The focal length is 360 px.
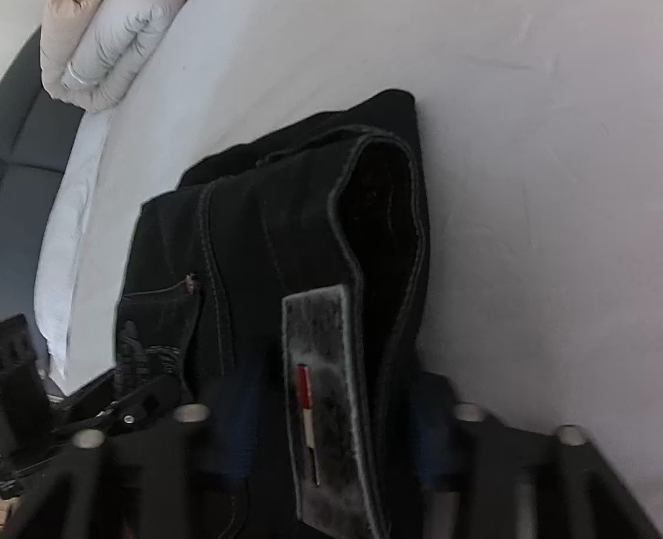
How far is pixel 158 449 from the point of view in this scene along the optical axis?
0.202 feet

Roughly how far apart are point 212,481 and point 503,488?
0.057m

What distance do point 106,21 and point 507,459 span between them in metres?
1.041

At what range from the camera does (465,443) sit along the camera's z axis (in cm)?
6.8

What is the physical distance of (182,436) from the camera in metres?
0.067

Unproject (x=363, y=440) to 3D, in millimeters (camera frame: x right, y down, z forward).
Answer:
(8, 43, 83)

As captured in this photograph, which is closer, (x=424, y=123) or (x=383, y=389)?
(x=383, y=389)

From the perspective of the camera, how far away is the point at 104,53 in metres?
0.696

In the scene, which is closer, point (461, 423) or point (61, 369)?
point (461, 423)

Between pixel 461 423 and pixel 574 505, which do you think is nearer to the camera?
pixel 574 505

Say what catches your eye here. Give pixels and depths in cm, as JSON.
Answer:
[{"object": "folded white duvet", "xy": [112, 38], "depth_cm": 65.4}]

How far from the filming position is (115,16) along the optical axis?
23.69 inches

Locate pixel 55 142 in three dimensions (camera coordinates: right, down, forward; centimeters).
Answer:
(-117.3, -52.2, 112.5)

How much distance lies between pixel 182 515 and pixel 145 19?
37.63 inches

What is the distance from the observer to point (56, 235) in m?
0.887

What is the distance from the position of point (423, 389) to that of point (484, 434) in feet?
0.075

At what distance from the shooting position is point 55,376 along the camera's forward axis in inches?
35.51

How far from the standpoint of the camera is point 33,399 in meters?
0.141
